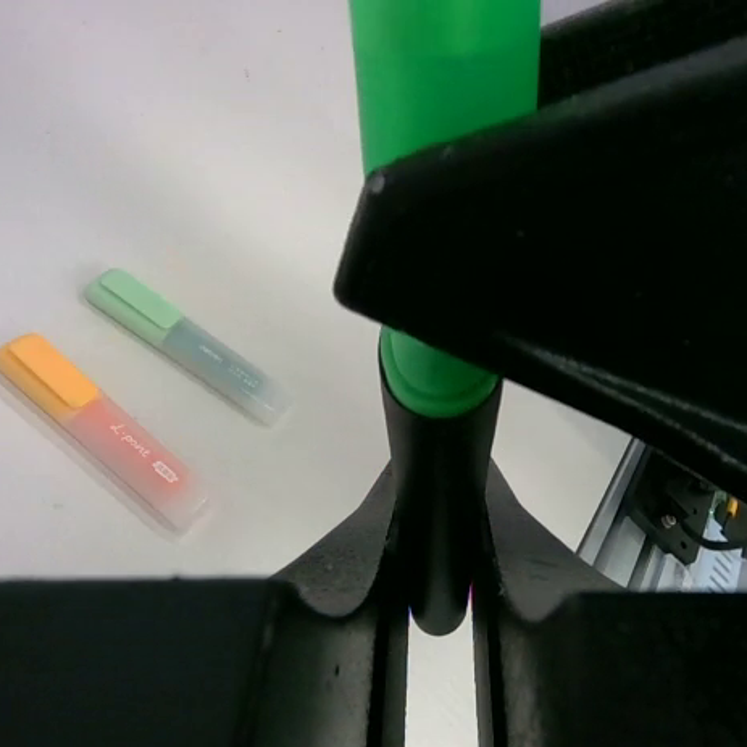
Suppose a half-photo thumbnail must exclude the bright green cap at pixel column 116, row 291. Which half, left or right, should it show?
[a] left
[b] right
b

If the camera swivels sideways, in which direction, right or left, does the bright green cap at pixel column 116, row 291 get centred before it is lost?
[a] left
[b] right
a

